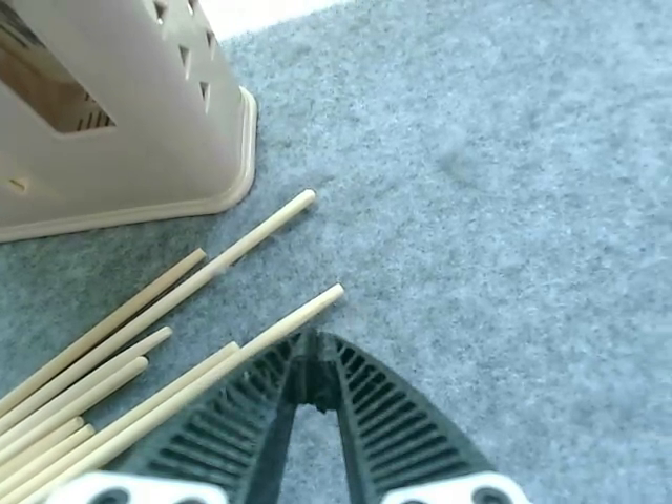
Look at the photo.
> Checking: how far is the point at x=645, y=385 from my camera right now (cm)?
15
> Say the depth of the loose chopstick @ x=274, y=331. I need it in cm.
18
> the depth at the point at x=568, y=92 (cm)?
21
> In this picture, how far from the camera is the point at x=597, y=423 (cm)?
15
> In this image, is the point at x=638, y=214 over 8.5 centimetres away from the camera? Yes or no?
Yes
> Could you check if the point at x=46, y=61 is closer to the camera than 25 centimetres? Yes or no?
Yes
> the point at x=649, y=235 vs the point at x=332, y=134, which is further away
point at x=332, y=134
